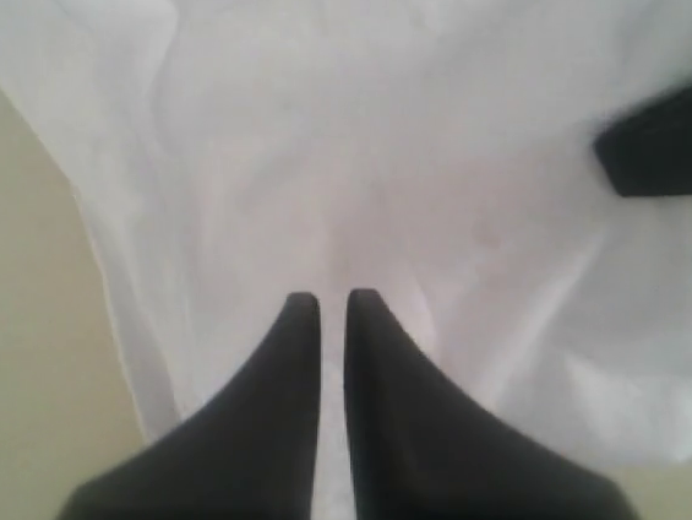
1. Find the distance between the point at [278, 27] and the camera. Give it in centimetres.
Approximately 21.0 cm.
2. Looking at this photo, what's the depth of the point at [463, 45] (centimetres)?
Looks like 20.9 cm.
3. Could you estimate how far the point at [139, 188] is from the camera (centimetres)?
22.5 cm or so.
